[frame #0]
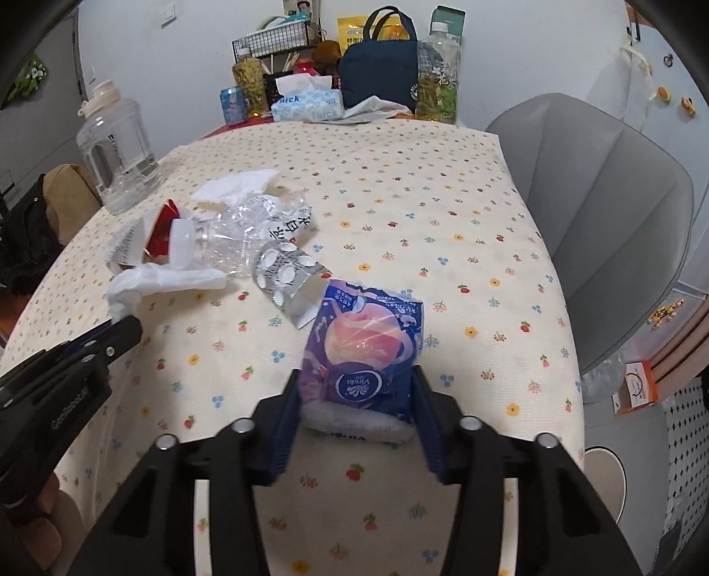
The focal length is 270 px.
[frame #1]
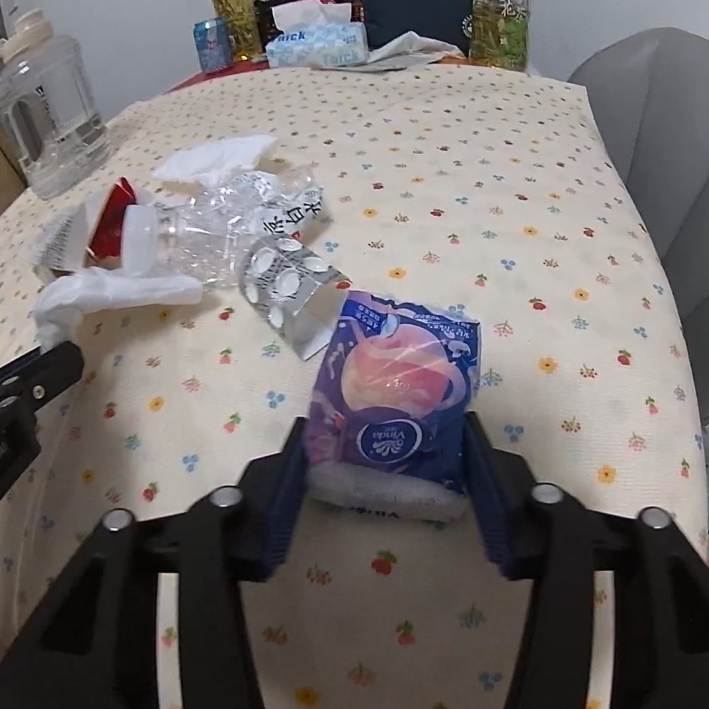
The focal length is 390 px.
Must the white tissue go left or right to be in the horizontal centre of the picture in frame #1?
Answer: right
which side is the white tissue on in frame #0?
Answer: left
